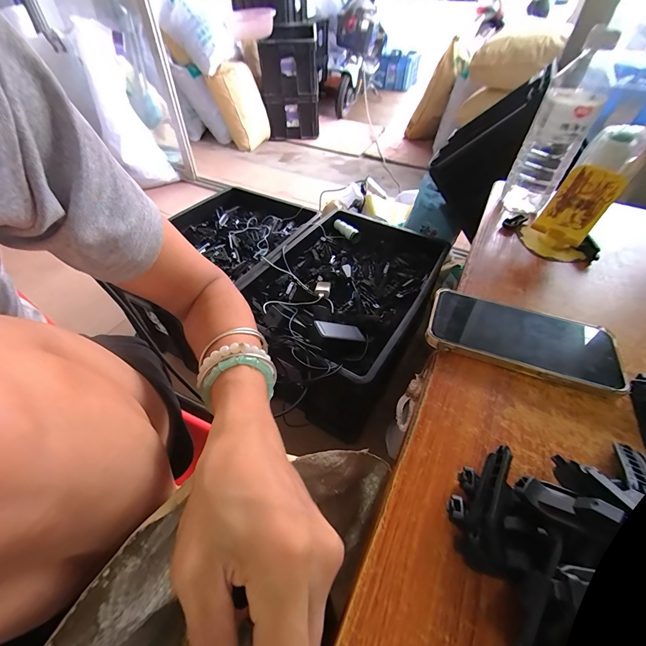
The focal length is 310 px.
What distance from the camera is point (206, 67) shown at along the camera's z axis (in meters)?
2.09

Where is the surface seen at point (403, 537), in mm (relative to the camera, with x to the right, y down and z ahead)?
(52, 138, 199)

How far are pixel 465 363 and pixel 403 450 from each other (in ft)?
0.36

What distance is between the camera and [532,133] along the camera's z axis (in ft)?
1.46

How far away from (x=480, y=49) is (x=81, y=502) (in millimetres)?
2080

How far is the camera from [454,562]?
0.629ft

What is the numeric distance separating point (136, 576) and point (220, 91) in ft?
9.06

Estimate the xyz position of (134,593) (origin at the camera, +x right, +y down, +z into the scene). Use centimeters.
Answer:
(-11.6, 16.6, 19.1)

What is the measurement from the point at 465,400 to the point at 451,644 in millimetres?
156

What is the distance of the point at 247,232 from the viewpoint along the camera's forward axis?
1.04 meters

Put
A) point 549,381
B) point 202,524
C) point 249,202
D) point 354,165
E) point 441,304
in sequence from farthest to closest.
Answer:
1. point 354,165
2. point 249,202
3. point 441,304
4. point 549,381
5. point 202,524

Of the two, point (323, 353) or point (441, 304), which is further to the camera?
point (323, 353)

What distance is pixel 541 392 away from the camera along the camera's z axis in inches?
10.84

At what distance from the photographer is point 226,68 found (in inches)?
81.76

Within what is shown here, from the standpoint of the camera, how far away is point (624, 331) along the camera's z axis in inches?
13.05

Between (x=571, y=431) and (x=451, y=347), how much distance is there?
112 millimetres

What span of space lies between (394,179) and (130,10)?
1812 mm

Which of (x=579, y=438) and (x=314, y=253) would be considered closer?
(x=579, y=438)

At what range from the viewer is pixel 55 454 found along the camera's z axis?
0.371ft

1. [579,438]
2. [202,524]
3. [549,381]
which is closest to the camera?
[202,524]

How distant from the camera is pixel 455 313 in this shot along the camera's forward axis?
0.32 m

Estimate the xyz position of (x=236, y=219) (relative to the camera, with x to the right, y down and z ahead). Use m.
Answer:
(-0.308, -0.368, 1.108)

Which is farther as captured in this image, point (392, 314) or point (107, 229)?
point (392, 314)
